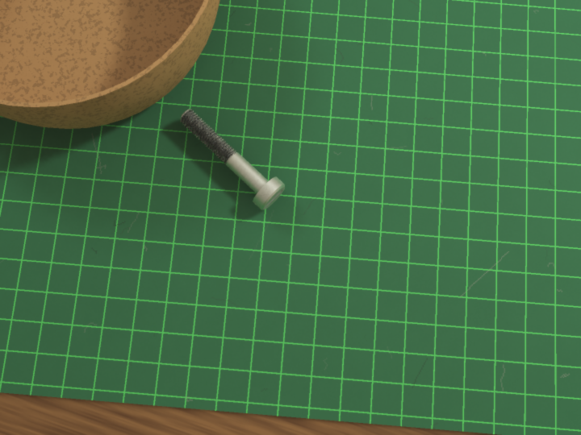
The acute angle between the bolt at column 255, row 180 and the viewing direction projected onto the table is 51°.
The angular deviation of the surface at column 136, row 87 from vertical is 1°.
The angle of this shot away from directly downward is 12°.
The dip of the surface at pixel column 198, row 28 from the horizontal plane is 89°.
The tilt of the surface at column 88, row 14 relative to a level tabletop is 0°.
